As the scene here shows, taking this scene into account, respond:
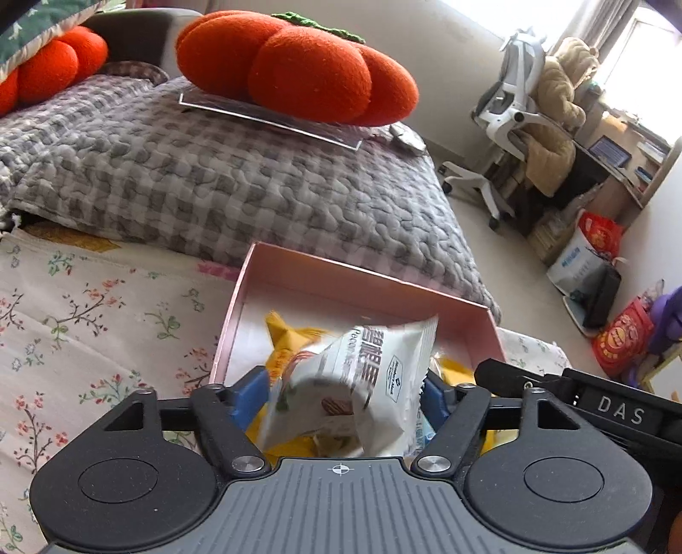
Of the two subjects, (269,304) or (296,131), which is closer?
(269,304)

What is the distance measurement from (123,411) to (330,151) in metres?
0.359

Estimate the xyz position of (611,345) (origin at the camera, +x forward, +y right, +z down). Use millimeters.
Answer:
(1084, 1262, 241)

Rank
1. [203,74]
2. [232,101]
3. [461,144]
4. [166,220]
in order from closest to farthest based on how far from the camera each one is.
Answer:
[166,220] → [203,74] → [232,101] → [461,144]

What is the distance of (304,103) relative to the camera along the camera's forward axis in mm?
297

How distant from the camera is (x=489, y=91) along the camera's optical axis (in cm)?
132.0

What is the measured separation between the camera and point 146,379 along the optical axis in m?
0.189

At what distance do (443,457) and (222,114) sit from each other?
1.352 feet

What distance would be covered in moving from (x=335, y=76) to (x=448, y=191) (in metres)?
1.464

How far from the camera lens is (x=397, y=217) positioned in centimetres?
32.2

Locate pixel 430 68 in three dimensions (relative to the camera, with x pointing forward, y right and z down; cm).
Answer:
(163.0, 57.6, -146.5)

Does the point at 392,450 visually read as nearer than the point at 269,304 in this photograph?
Yes

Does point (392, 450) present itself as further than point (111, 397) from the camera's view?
No

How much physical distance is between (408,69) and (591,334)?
6.190 ft

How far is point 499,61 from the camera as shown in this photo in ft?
5.025

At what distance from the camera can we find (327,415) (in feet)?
0.406

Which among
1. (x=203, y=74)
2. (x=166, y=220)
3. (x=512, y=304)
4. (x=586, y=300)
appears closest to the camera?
(x=166, y=220)

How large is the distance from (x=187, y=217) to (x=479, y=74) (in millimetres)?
2246

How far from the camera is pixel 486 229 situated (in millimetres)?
1522

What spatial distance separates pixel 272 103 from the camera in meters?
0.302

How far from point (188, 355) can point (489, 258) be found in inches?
53.76

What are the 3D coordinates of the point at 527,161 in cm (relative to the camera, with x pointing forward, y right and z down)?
(129.3, 92.2, -66.4)

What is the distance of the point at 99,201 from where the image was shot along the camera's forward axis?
22.6cm
